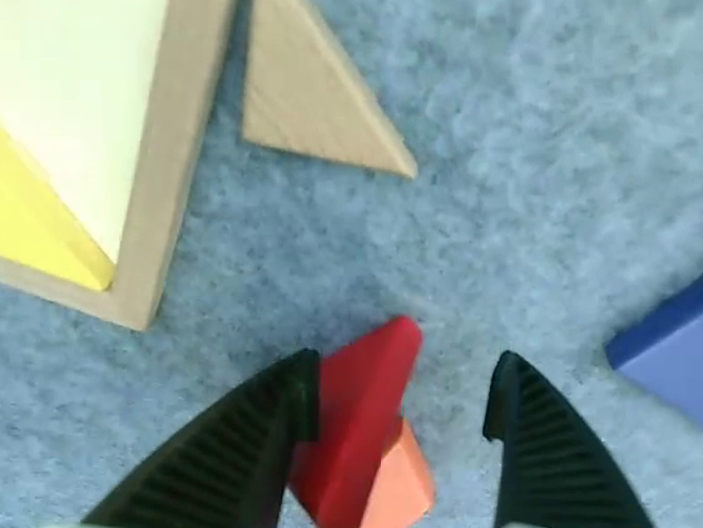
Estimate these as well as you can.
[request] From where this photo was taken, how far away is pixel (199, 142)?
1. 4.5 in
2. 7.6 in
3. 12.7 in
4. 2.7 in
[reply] 1. 4.5 in
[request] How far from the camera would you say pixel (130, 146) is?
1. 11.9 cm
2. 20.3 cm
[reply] 1. 11.9 cm
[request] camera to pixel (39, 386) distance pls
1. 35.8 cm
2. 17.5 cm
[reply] 2. 17.5 cm
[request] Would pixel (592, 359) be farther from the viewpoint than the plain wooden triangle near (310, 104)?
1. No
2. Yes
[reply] 2. Yes
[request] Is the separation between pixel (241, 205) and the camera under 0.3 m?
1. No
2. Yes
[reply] 2. Yes
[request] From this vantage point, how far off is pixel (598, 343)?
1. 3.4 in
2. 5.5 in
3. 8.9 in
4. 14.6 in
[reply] 2. 5.5 in
